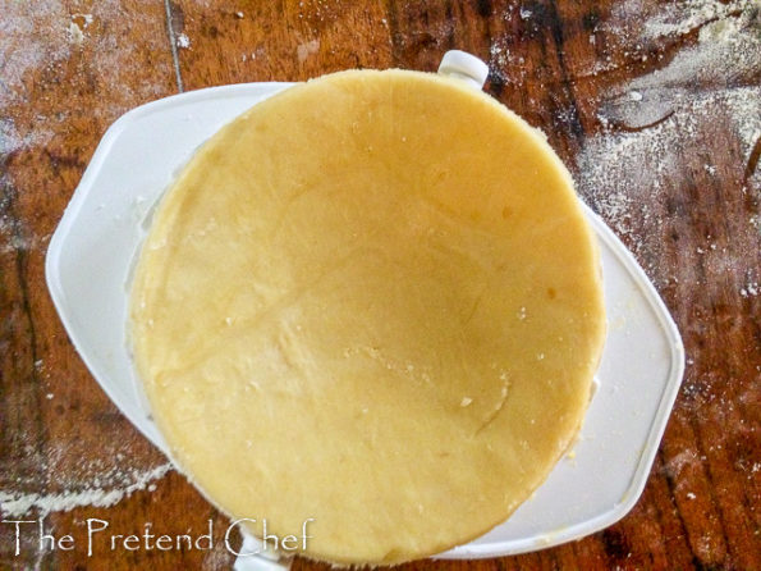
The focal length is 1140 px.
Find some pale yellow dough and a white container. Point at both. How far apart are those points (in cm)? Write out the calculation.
Pale yellow dough: at (370, 316), depth ≈ 28.3 cm
White container: at (118, 242), depth ≈ 31.0 cm
Difference across the image ≈ 7.2 cm
Depth difference = 31.0 - 28.3 = 2.7 cm
Total distance = √(difference across the image² + depth difference²) = √(7.2² + 2.7²) = 7.7 cm
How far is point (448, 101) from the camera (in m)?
0.281
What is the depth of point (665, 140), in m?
0.369
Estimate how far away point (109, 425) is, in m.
0.342
